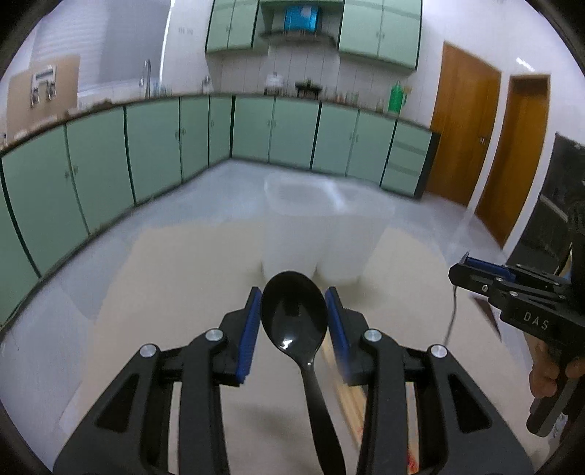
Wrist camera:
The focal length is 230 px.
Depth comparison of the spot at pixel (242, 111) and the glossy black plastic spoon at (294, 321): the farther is the spot at pixel (242, 111).
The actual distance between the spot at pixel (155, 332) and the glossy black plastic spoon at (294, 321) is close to 17.9 cm.
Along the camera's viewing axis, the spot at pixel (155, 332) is 19.5 cm out.
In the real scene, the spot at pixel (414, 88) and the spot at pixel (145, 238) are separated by 278.9 cm, point to point.
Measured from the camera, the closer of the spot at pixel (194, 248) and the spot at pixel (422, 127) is the spot at pixel (194, 248).
